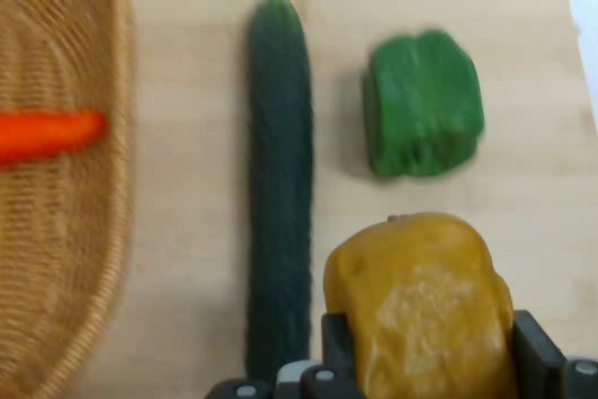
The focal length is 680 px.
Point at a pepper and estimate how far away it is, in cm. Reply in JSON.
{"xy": [422, 104], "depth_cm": 38.2}
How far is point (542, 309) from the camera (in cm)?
41.4
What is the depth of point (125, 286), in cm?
39.6
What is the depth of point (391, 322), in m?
0.177
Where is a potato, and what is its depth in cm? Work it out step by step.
Position in the image: (429, 327)
Edge pixels: (353, 346), (512, 327)
Size in the image = √((512 − 353)² + (346 − 327)²) = 160 px
Actual size ≈ 4.3 cm
Distance = focal length × actual size ÷ size in the image = 680 × 4.3 ÷ 160 = 18.3 cm
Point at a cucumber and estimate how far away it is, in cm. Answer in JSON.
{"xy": [278, 192], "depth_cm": 38.1}
